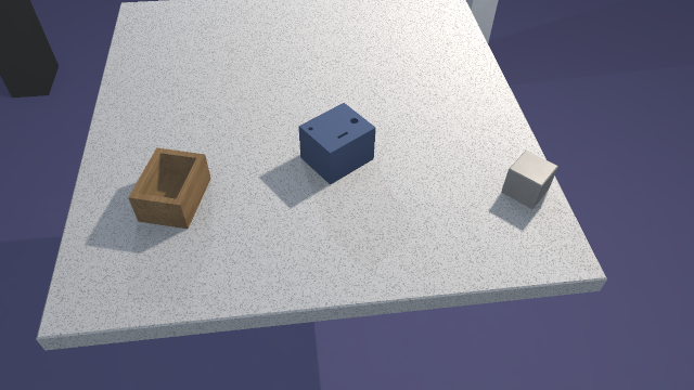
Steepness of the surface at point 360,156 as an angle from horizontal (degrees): 90
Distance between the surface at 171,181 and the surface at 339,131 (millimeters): 237
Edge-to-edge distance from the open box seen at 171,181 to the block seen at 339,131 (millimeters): 128
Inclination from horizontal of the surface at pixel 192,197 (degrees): 90
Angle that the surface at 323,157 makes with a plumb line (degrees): 0
